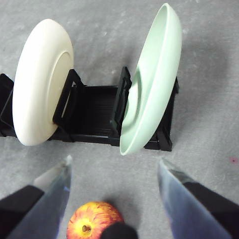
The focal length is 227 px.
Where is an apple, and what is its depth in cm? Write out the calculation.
Pixel: (94, 222)
Edges: (68, 221), (116, 221)
Size in the image = 116 - 68 = 48 px
Real size ~ 6.2 cm
Depth = focal length * real size / size in the image = 227 * 6.2 / 48 = 29.3 cm
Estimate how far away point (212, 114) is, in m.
0.349
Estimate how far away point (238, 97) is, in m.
0.347
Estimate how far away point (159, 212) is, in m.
0.315
